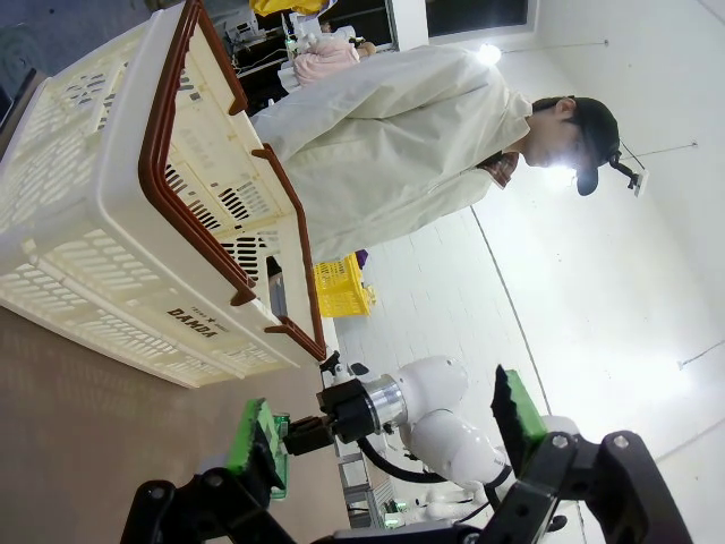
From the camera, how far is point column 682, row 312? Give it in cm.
405.3 cm
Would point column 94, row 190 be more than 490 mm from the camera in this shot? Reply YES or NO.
NO
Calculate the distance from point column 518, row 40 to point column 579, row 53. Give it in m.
1.162 m
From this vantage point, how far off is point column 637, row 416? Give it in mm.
3833 mm
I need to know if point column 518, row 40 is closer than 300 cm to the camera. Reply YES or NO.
NO
